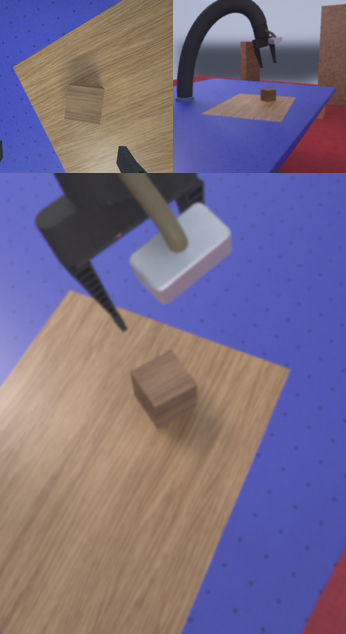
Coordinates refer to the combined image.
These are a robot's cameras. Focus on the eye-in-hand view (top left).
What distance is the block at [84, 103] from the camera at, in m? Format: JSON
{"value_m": 0.231}
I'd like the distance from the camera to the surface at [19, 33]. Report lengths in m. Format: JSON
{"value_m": 0.276}
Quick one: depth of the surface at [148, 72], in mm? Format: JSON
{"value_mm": 280}
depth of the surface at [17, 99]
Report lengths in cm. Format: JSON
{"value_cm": 29.0}
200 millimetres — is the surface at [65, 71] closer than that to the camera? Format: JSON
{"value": false}
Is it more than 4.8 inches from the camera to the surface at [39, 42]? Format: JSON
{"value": true}
